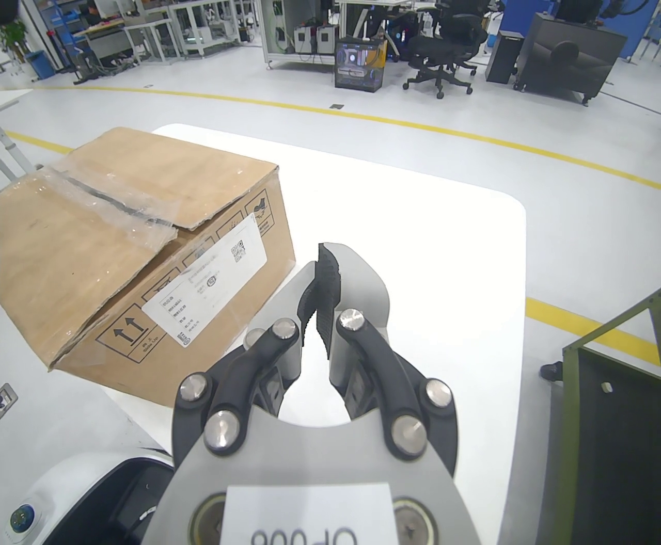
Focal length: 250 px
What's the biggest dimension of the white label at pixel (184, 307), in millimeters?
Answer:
Approx. 126 millimeters
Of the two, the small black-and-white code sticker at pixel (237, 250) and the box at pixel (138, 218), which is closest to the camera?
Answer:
The box
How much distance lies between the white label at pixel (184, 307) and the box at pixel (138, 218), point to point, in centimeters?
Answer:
Approx. 8.6 centimeters
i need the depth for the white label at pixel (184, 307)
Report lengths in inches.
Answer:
Approx. 8.6 inches
